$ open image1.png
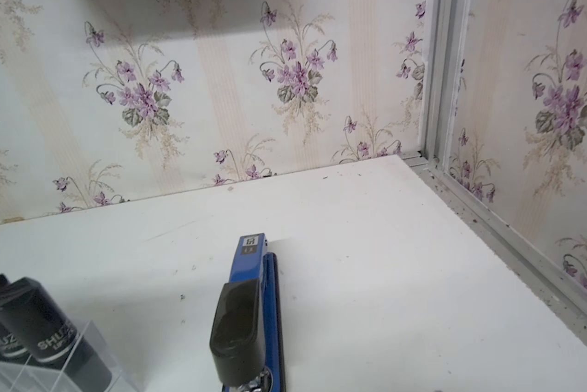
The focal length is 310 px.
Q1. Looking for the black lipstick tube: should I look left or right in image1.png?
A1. Left

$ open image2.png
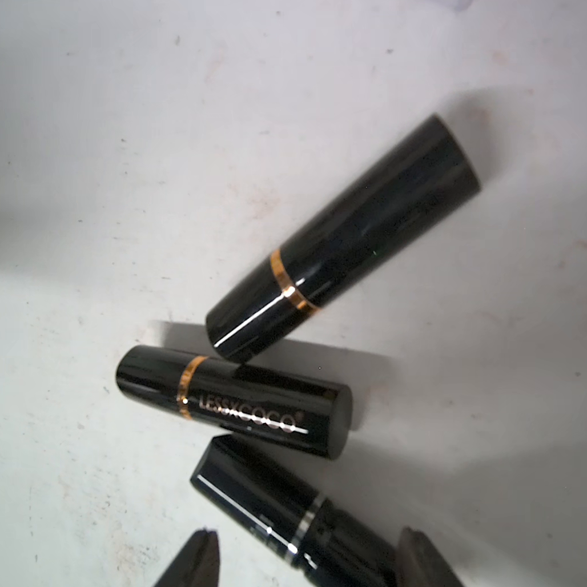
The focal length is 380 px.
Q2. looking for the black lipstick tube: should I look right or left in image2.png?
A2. Right

